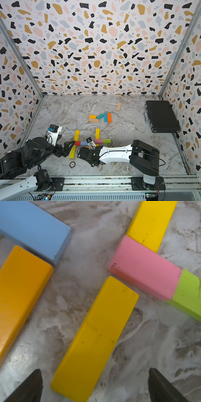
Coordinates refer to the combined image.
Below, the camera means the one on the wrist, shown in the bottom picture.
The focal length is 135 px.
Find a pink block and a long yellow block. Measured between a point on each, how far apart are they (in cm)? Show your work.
Pink block: at (143, 267), depth ≈ 11.4 cm
Long yellow block: at (94, 340), depth ≈ 10.3 cm
Offset across the image ≈ 6.8 cm
Depth offset = 11.4 - 10.3 = 1.1 cm
Straight-line distance = √(offset across the image² + depth offset²) = √(6.8² + 1.1²) = 6.9 cm
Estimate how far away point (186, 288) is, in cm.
12.0
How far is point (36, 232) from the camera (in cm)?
10.0
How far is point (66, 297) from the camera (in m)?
0.116
